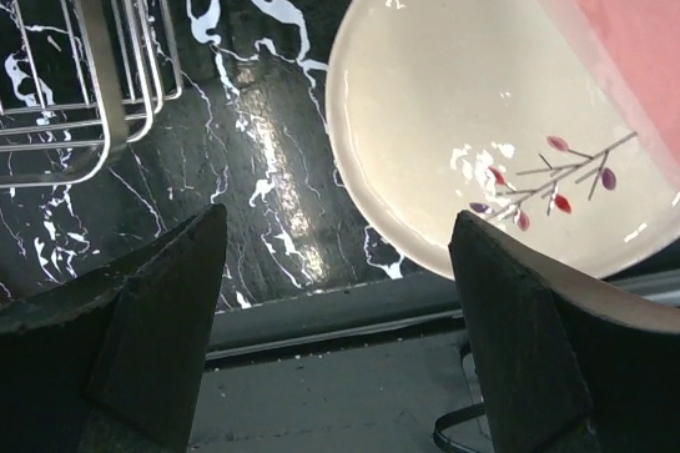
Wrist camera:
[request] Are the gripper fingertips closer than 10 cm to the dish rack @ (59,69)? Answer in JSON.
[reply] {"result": false}
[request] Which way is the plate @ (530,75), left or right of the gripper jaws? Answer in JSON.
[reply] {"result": "right"}
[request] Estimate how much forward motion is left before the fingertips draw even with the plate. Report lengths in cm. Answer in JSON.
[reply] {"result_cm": 11.4}
